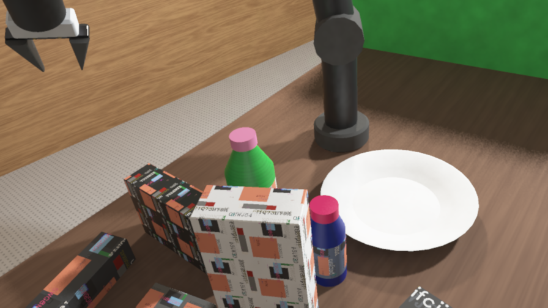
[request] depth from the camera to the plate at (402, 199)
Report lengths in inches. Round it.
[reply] 23 in
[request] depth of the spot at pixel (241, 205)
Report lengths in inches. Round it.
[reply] 13 in
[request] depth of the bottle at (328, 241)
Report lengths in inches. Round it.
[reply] 17 in
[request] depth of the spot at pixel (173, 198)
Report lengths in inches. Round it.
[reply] 19 in
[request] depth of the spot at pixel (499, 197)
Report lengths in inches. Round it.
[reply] 22 in
